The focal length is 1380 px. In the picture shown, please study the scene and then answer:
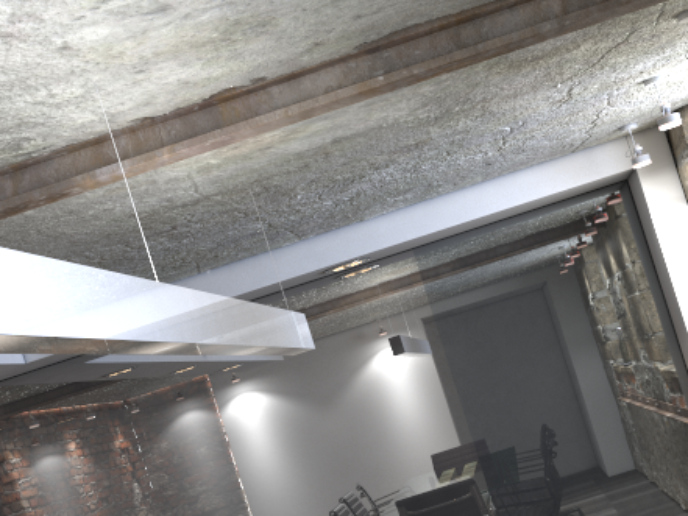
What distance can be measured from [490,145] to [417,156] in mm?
384

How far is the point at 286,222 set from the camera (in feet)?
17.0

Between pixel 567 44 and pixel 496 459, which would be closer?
pixel 567 44

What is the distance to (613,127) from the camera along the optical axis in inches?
211

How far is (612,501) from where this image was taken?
599cm

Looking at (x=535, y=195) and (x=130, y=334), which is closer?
(x=130, y=334)

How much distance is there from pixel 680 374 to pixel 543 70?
2.56m

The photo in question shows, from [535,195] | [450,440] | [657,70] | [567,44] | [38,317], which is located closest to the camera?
[38,317]

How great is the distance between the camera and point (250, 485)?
20.3 feet

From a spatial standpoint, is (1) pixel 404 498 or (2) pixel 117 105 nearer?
(2) pixel 117 105

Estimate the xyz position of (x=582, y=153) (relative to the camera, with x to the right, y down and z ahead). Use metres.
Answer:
(0.99, -0.43, 5.73)

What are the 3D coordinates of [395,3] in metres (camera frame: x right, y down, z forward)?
(0.10, -0.49, 2.75)

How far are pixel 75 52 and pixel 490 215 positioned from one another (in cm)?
355

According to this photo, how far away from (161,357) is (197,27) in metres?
3.91

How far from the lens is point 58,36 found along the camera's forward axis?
234 centimetres

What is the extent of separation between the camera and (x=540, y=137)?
506 cm

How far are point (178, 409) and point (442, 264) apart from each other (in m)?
1.36

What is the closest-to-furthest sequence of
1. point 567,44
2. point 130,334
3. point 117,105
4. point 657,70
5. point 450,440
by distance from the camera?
point 130,334 → point 117,105 → point 567,44 → point 657,70 → point 450,440

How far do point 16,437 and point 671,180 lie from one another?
10.3 feet

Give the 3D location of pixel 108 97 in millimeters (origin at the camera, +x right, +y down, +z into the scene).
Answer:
(-459, -311, 2783)

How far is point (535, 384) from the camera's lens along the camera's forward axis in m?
6.06

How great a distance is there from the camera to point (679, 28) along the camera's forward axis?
12.6ft

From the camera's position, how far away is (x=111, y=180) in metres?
3.10
